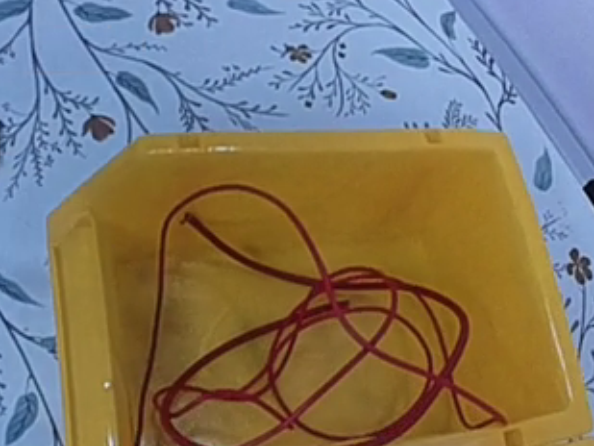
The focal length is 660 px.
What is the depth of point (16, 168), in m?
0.28
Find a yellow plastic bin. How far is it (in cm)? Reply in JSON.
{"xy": [421, 206], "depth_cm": 26.6}
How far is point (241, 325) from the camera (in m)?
0.28
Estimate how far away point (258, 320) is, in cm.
27.7
